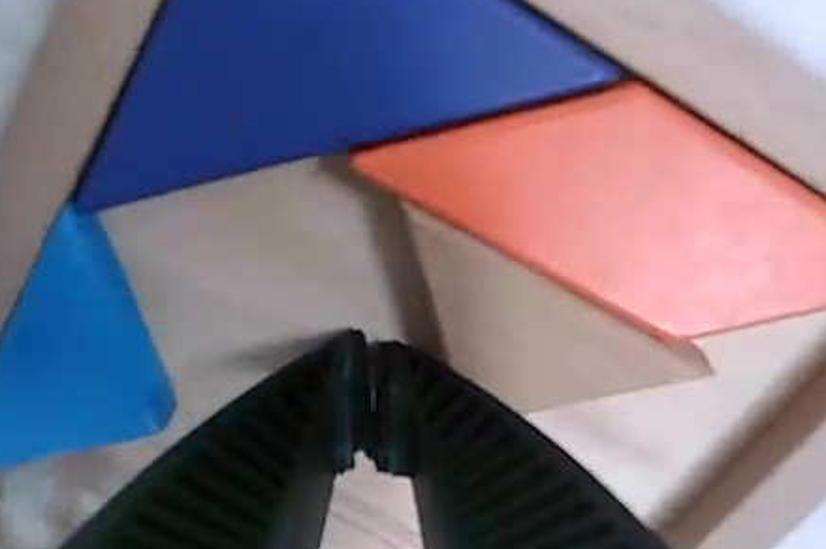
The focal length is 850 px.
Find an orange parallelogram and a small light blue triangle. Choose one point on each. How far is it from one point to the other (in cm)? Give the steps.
Orange parallelogram: pixel (653, 205), depth ~ 10.7 cm
Small light blue triangle: pixel (72, 356), depth ~ 11.8 cm
Gap in the image plane ~ 8.1 cm
Depth gap = 11.8 - 10.7 = 1.1 cm
Distance = sqrt(gap in the image plane**2 + depth gap**2) = sqrt(8.1**2 + 1.1**2) = 8.2 cm
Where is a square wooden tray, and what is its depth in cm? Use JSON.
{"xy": [747, 57], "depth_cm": 9.9}
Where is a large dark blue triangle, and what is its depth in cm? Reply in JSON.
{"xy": [335, 57], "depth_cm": 9.9}
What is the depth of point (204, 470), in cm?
9.9
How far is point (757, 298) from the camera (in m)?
0.112
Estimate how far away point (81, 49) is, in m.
0.101
